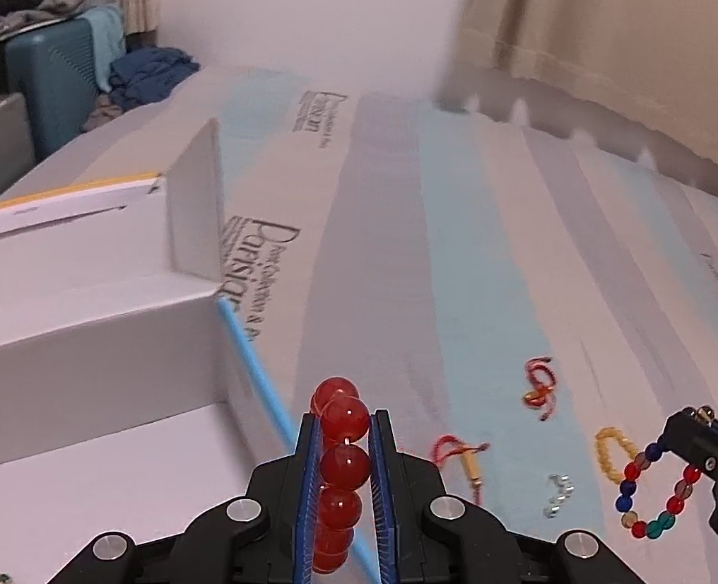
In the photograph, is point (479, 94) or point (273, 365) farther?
point (479, 94)

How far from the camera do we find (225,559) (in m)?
0.059

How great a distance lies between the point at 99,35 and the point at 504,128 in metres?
1.073

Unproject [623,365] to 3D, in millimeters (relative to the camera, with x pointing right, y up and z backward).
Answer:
(347, -89, -486)

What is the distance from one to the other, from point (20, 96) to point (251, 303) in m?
0.717

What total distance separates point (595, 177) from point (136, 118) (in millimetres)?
1123

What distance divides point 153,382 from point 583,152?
121.5cm

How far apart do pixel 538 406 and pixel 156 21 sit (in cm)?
125.2

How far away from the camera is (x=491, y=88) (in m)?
1.099

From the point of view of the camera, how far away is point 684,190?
1093 millimetres

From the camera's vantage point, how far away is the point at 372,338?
1.464ft

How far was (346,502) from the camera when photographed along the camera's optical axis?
0.111 meters

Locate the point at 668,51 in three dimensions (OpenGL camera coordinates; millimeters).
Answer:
(860, 689, -839)

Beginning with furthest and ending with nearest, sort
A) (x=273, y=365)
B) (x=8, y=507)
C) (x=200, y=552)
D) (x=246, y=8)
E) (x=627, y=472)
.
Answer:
1. (x=246, y=8)
2. (x=273, y=365)
3. (x=8, y=507)
4. (x=627, y=472)
5. (x=200, y=552)

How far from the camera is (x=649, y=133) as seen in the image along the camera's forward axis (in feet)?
3.649

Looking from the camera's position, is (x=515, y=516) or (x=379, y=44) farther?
(x=379, y=44)

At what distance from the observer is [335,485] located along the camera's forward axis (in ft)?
0.363

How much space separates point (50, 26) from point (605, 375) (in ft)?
3.994

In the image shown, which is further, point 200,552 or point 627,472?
point 627,472

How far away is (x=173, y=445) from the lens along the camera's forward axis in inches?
12.05

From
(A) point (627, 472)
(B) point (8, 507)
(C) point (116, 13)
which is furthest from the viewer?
(C) point (116, 13)

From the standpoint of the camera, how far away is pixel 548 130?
1.162m

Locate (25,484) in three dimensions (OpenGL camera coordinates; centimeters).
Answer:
(-26.1, -14.6, -24.0)
